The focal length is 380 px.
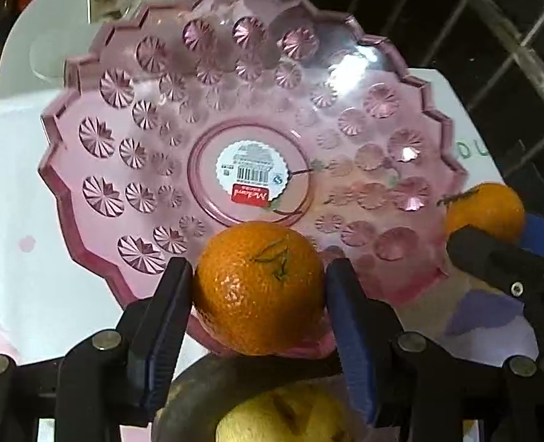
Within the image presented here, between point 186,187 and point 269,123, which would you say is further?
point 269,123

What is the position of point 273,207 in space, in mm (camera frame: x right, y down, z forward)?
(1, -10, 280)

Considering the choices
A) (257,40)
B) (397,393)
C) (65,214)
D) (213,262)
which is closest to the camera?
(397,393)

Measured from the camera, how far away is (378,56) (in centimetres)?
28.7

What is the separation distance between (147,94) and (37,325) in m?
0.181

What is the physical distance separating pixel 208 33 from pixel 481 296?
1.044 feet

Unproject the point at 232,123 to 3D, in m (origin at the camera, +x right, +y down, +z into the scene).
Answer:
(-0.032, -0.078, 0.300)

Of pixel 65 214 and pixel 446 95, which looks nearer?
pixel 65 214

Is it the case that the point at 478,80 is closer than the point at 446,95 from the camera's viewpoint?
No

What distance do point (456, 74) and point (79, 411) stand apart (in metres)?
0.611

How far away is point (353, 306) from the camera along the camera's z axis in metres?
0.099

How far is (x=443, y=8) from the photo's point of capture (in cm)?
48.9

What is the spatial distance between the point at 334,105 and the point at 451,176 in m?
0.116

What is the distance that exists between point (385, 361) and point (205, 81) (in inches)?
10.60

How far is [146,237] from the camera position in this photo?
8.30 inches

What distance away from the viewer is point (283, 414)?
18.1cm

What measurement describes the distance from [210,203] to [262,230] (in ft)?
0.500

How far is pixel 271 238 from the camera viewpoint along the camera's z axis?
121mm

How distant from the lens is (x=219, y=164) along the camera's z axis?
0.283 metres

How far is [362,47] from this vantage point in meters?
0.290

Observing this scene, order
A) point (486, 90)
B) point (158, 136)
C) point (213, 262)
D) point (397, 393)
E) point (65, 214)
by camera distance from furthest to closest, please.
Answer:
point (486, 90) → point (158, 136) → point (65, 214) → point (213, 262) → point (397, 393)

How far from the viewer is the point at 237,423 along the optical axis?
173 millimetres

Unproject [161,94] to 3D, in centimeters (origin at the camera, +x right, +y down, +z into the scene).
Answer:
(-8.3, -9.4, 27.0)
